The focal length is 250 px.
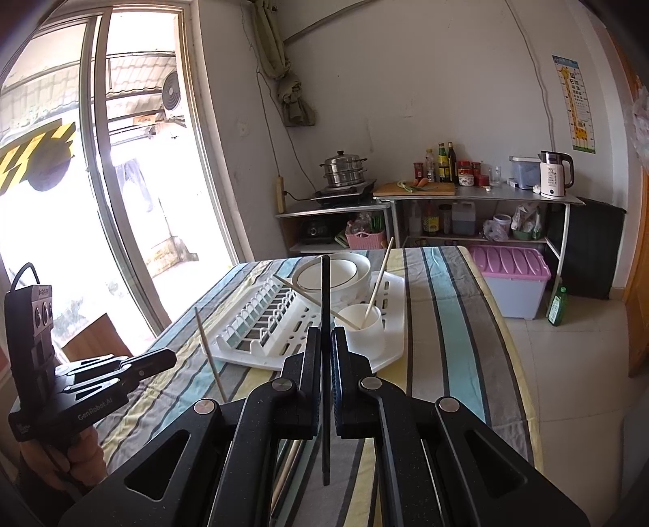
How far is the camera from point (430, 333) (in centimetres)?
36.8

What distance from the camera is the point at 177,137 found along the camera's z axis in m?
2.209

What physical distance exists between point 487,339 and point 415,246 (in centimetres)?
132.3

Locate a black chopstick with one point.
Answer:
(325, 292)

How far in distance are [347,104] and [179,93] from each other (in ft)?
4.991

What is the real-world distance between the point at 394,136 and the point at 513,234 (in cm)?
97.6

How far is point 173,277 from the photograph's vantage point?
9.502 ft

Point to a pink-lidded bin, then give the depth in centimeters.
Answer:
[511,279], 100.8 centimeters

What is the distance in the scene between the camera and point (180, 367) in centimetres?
40.1

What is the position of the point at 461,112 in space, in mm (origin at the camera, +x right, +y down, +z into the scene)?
(849, -975, 1121)

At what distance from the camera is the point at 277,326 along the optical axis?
1.439ft

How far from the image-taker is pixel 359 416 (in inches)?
2.63

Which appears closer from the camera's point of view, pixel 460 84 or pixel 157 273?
pixel 460 84

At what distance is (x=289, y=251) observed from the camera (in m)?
1.657

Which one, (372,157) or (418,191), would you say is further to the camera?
(372,157)

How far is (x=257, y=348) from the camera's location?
0.387m

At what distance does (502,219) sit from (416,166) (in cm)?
64.1

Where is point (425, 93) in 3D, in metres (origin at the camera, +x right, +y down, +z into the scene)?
(0.643, -1.113, 1.166)

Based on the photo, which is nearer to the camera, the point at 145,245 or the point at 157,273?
the point at 145,245
